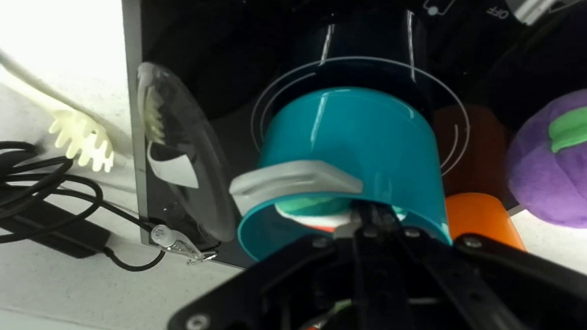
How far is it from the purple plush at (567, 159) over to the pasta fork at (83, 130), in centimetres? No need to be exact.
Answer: The real-world distance between the purple plush at (567, 159) and the pasta fork at (83, 130) is approximately 29 cm.
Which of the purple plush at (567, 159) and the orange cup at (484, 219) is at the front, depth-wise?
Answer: Comparing how far the purple plush at (567, 159) and the orange cup at (484, 219) are from the camera, the nearer is the purple plush.
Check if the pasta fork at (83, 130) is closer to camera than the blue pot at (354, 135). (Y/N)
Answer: N.
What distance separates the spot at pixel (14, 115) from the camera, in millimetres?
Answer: In this image, the depth of the spot at pixel (14, 115) is roughly 287 mm.
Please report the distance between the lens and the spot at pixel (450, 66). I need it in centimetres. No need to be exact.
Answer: The spot at pixel (450, 66) has a depth from the camera of 19 cm.
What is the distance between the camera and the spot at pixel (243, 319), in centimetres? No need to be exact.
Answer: From the lens, the spot at pixel (243, 319) is about 9 cm away.
